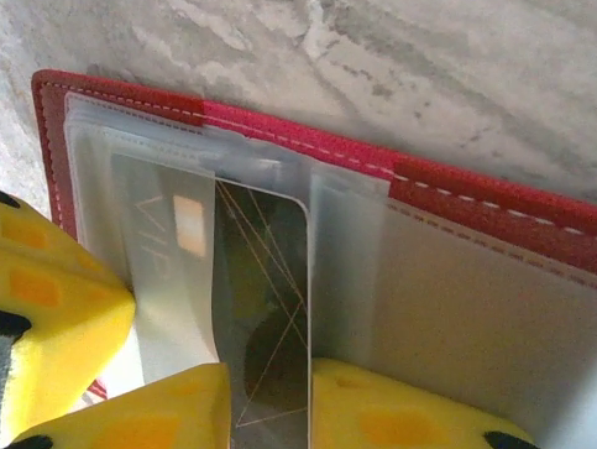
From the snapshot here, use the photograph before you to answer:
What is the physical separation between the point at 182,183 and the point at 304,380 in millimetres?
43

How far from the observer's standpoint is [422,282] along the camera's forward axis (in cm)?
7.2

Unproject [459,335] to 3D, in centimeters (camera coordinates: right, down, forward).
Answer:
(2.3, 1.6, 7.1)

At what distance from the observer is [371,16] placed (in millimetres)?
68

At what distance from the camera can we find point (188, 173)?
0.298ft

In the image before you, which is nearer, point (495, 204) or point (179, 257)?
point (495, 204)

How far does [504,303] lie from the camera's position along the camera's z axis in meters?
0.07

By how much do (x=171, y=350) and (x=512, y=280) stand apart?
0.08 meters

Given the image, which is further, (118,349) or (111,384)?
(111,384)

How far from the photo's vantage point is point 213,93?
0.300 ft

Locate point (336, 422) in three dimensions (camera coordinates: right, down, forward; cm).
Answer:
(0.5, 2.7, 6.9)

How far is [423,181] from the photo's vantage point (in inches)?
2.65

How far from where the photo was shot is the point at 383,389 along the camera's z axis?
0.259 ft

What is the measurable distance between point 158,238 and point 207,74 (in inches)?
1.42

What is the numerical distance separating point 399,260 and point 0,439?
0.08m

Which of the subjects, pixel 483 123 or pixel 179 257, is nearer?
pixel 483 123

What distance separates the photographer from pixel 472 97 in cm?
6.3
